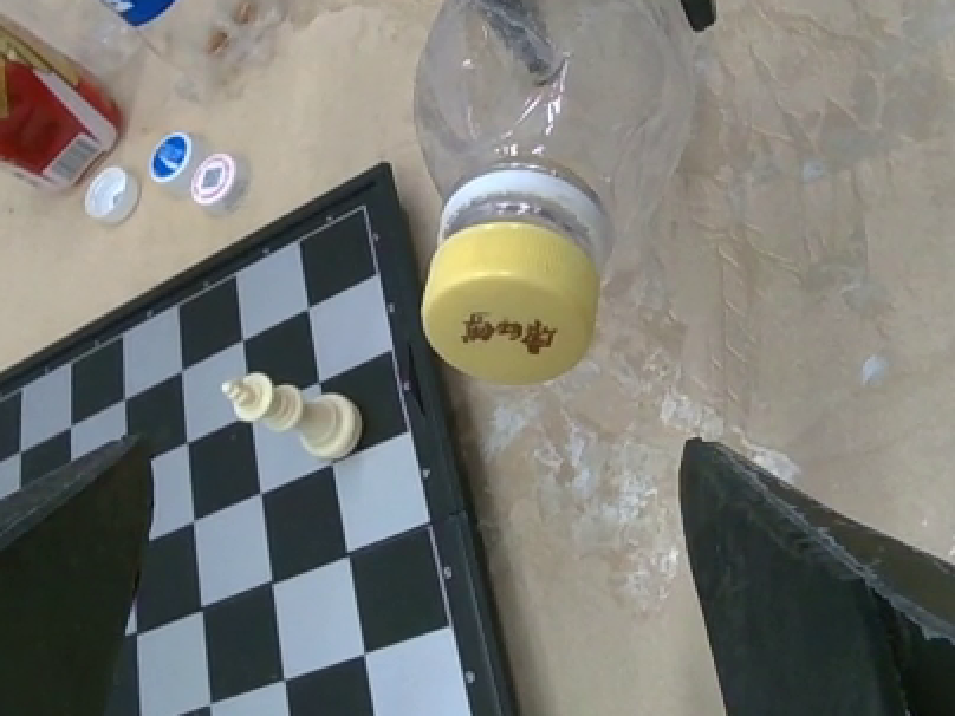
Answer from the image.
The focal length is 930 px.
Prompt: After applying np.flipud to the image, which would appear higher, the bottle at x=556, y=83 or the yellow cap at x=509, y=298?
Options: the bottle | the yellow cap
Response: the yellow cap

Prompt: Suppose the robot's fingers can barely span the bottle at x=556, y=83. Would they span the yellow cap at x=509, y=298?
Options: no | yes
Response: yes

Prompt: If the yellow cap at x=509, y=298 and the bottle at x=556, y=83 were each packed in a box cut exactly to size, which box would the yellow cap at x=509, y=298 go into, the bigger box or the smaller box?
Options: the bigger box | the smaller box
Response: the smaller box

